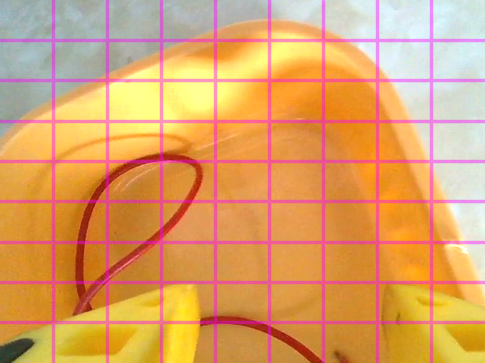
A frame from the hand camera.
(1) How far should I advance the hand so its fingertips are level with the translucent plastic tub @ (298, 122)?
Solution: About 98 millimeters
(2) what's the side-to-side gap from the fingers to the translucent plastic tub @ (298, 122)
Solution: 4 millimeters right
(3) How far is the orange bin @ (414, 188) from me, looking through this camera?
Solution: About 104 millimeters
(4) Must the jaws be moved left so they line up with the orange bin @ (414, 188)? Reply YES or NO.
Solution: NO
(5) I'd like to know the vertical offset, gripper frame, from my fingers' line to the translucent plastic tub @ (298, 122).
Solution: 14 millimeters up
